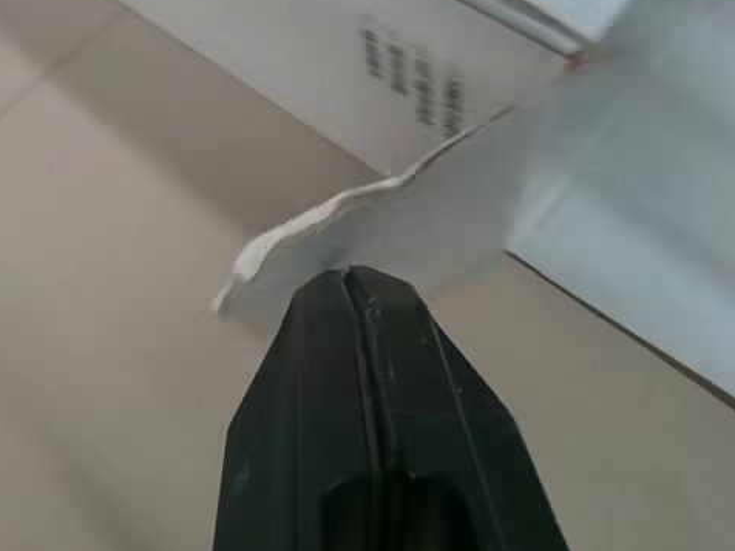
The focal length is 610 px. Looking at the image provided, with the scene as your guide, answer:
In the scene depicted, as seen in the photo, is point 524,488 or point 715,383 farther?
point 715,383

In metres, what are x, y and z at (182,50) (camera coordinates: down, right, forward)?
(-0.073, -0.060, 0.189)

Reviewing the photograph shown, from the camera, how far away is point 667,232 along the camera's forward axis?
0.156m

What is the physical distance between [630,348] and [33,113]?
19.2 centimetres

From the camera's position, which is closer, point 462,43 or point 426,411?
point 426,411

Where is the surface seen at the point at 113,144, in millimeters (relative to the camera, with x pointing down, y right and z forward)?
(-41, -79, 181)

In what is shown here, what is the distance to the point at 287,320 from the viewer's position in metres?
0.078

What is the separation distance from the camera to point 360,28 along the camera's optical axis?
0.110m

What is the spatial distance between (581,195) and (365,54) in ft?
0.238

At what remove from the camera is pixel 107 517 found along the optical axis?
5.62 inches

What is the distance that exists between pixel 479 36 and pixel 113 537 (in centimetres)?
13.5

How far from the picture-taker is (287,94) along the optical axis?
0.159 meters

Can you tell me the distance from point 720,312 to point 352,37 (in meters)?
0.110

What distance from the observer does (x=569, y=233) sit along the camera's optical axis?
15.7 centimetres

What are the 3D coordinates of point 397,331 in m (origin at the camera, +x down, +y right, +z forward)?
(0.007, 0.003, 0.073)

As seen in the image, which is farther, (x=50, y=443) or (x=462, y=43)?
(x=50, y=443)

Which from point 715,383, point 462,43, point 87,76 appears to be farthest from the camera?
point 87,76

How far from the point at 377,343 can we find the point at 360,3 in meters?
0.066

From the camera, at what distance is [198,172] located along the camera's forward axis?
17.3 centimetres

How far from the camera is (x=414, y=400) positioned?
6.5 cm

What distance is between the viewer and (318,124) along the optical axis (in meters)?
0.161

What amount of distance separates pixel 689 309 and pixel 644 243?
0.062 ft

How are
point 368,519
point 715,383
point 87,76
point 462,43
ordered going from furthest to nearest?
point 87,76 > point 715,383 > point 462,43 > point 368,519
